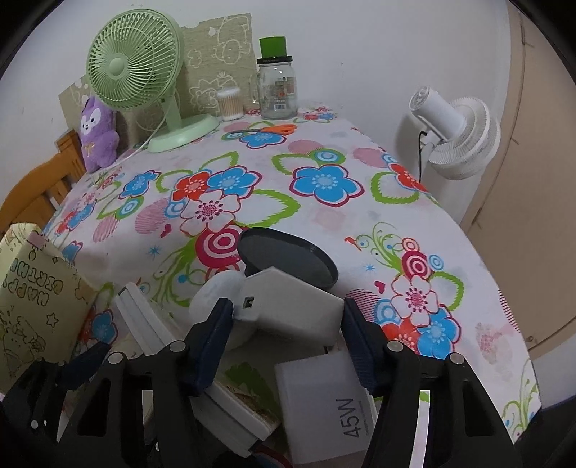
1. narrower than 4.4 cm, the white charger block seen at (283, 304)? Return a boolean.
true
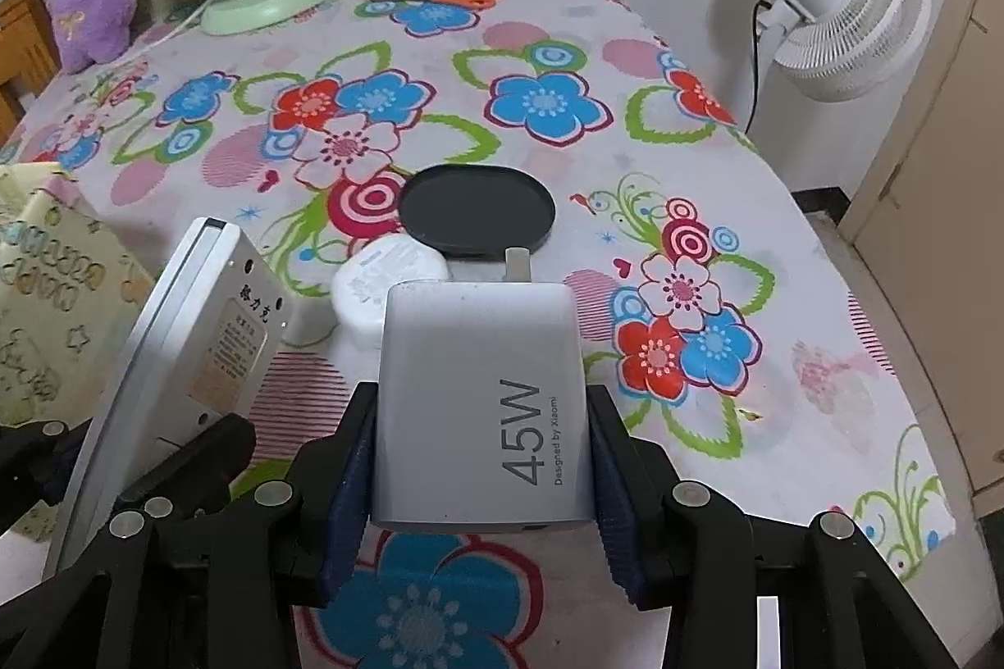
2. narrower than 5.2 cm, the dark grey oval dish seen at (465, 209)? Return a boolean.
false
